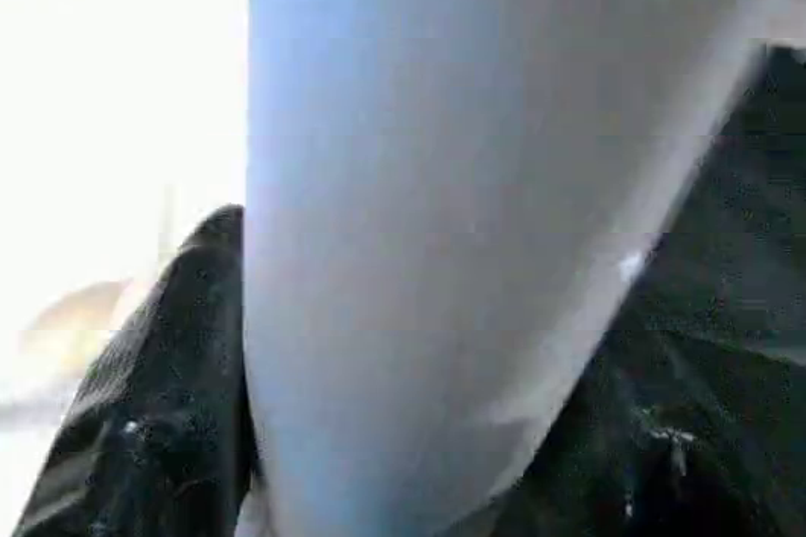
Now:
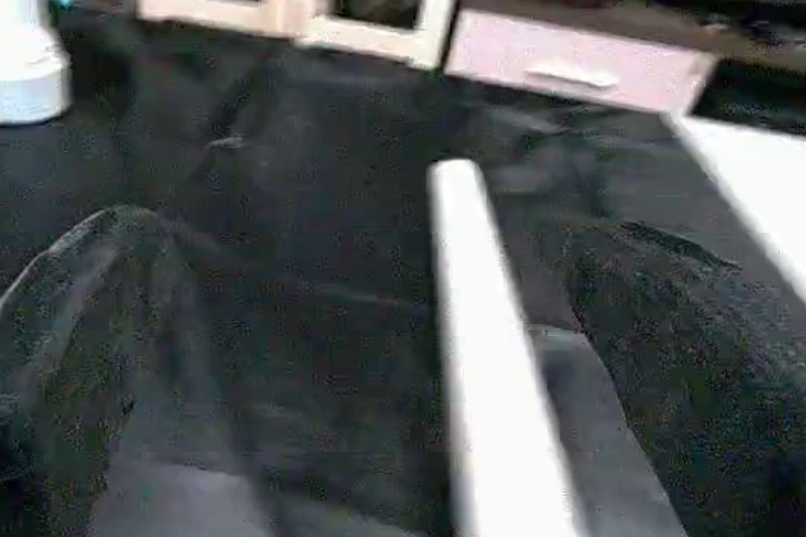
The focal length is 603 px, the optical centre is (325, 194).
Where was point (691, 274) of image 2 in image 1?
on the gripper
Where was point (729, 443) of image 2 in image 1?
on the gripper
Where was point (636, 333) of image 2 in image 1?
on the gripper
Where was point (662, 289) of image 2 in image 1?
on the gripper
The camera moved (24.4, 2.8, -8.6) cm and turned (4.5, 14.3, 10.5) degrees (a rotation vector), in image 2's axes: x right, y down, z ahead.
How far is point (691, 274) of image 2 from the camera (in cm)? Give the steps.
In image 1: it moves with the camera, so can't triangulate
Estimated depth: about 8.3 cm
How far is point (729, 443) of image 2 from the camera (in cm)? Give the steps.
In image 1: it moves with the camera, so can't triangulate
Estimated depth: about 7.3 cm
